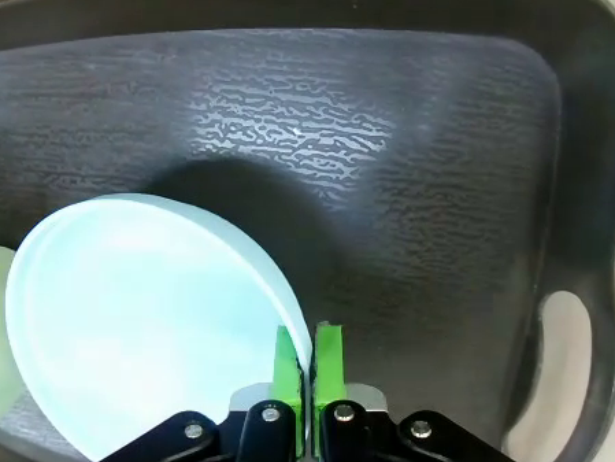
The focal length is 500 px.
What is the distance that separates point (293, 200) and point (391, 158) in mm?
38

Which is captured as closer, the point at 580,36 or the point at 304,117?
the point at 580,36

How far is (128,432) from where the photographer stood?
0.575 feet

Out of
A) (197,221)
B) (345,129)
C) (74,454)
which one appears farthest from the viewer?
(74,454)

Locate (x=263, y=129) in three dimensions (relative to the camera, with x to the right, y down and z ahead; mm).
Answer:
(-15, -36, 174)

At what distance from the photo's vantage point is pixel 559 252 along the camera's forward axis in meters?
0.162

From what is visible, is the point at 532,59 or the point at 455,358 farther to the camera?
the point at 455,358

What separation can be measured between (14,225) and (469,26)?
8.41 inches

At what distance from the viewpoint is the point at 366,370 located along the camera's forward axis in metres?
0.197

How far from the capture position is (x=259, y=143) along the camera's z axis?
0.576ft

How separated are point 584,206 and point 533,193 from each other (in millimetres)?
20

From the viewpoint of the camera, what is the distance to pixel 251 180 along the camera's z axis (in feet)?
0.593

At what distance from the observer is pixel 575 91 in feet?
0.476

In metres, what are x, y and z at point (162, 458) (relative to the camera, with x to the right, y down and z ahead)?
(-0.030, 0.047, 0.093)

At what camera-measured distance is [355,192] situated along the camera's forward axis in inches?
6.89

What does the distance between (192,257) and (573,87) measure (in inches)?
5.38

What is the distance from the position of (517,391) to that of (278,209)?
0.122 m

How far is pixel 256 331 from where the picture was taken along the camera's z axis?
0.157 m

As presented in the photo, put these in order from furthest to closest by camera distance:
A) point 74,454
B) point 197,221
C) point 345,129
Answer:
point 74,454, point 345,129, point 197,221

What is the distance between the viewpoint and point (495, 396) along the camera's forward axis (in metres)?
0.190

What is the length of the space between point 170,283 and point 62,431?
0.261 ft

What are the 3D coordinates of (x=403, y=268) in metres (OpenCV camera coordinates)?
(0.035, 0.014, 0.181)

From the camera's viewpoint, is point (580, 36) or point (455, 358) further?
point (455, 358)
